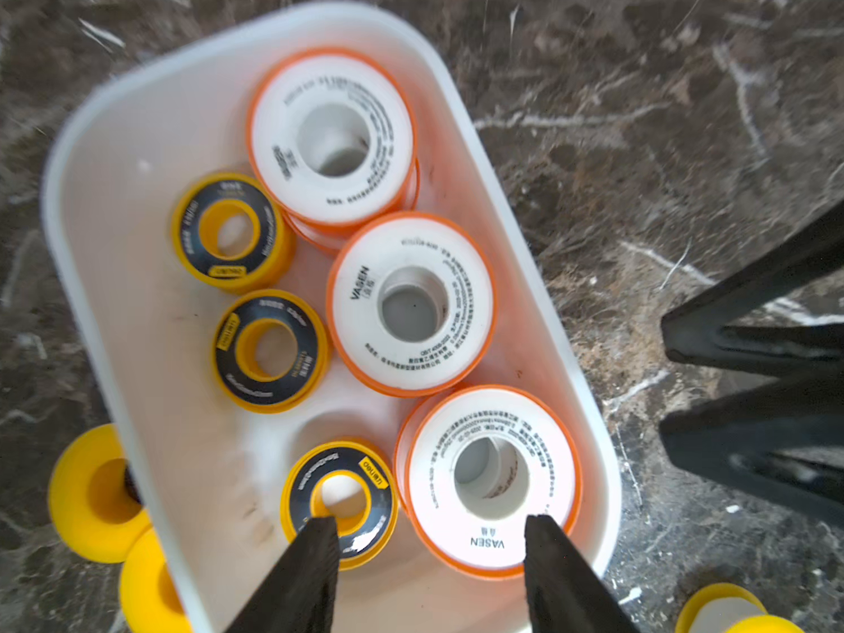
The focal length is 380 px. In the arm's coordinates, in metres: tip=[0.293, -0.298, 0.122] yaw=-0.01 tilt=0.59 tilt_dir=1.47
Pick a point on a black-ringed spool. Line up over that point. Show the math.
Black-ringed spool: at (340, 496)
Where the gripper would land: (419, 468)
Offset right in the image ≈ -0.037 m
Offset up in the image ≈ -0.021 m
Image right, in the arm's axes = (cos(yaw), sin(yaw)) = (cos(-0.01), sin(-0.01)) = (1.000, -0.010)
Image up, in the arm's axes = (-sin(yaw), cos(yaw)) = (0.010, 1.000)
Move = offset right × image right + offset up × image up = -0.037 × (1.000, -0.010) + (-0.021) × (0.010, 1.000) = (-0.037, -0.021) m
New position = tip + move = (0.293, -0.298) + (-0.037, -0.021) = (0.256, -0.319) m
Length of the move = √((-0.037)² + (-0.021)²) = 0.043 m
Lined up to begin with (within 0.02 m)? 0.043 ≥ 0.02, so no
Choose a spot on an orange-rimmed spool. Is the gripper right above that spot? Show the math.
Orange-rimmed spool: at (492, 479)
Where the gripper would land: (419, 468)
Offset right in the image ≈ 0.036 m
Offset up in the image ≈ -0.012 m
Image right, in the arm's axes = (cos(yaw), sin(yaw)) = (cos(-0.01), sin(-0.01)) = (1.000, -0.010)
Image up, in the arm's axes = (-sin(yaw), cos(yaw)) = (0.010, 1.000)
Move = offset right × image right + offset up × image up = 0.036 × (1.000, -0.010) + (-0.012) × (0.010, 1.000) = (0.036, -0.012) m
New position = tip + move = (0.293, -0.298) + (0.036, -0.012) = (0.329, -0.310) m
Length of the move = √(0.036² + (-0.012)²) = 0.038 m
Lined up (within 0.02 m)? 0.038 ≥ 0.02, so no
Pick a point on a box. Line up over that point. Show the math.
Box: at (127, 158)
Where the gripper would land: (419, 468)
Offset right in the image ≈ -0.125 m
Offset up in the image ≈ 0.122 m
Image right, in the arm's axes = (cos(yaw), sin(yaw)) = (cos(-0.01), sin(-0.01)) = (1.000, -0.010)
Image up, in the arm's axes = (-sin(yaw), cos(yaw)) = (0.010, 1.000)
Move = offset right × image right + offset up × image up = -0.125 × (1.000, -0.010) + 0.122 × (0.010, 1.000) = (-0.124, 0.123) m
New position = tip + move = (0.293, -0.298) + (-0.124, 0.123) = (0.169, -0.175) m
Length of the move = √((-0.124)² + 0.123²) = 0.175 m
Lined up to begin with (within 0.02 m)? 0.175 ≥ 0.02, so no
